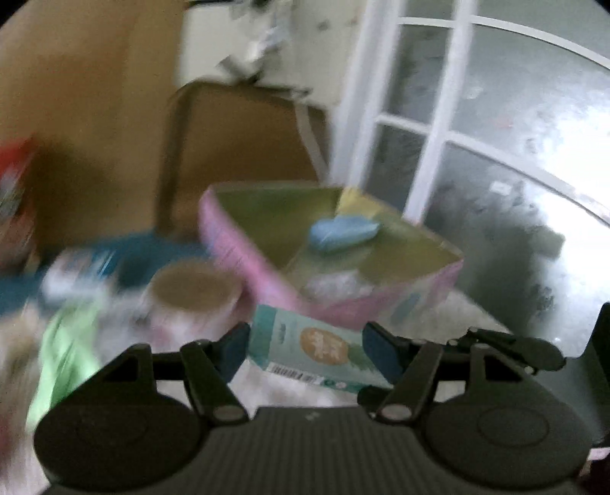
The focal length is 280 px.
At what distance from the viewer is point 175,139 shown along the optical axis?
40.9cm

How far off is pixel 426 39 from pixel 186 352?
0.695m

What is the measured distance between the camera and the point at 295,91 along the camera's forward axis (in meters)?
0.528

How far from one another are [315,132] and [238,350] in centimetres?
55.9

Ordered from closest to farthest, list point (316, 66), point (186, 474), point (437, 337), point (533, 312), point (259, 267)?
point (186, 474) < point (259, 267) < point (437, 337) < point (533, 312) < point (316, 66)

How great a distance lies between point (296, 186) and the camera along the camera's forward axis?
0.520m

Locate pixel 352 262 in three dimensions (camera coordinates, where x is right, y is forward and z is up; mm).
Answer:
(63, 436, -7)

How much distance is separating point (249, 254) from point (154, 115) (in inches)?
12.74

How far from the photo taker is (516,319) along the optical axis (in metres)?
0.421

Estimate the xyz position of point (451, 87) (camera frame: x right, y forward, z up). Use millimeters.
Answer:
(262, 410, 320)

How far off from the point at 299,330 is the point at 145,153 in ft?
1.406

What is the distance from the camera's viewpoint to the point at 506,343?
162 millimetres

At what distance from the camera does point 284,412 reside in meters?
0.059

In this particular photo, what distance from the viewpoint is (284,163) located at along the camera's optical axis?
21.92 inches

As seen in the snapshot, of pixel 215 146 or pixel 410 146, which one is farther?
pixel 410 146

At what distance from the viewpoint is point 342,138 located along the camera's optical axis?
2.107 feet

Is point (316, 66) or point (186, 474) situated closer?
point (186, 474)

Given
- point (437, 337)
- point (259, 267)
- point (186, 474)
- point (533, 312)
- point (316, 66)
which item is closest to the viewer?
point (186, 474)

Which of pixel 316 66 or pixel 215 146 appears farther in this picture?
pixel 316 66

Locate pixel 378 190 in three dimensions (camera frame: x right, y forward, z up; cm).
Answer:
(16.0, 66.2, 16.4)

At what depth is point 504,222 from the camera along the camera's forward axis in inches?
16.34

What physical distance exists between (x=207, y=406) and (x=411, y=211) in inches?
22.06

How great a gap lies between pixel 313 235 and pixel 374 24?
1.783 feet
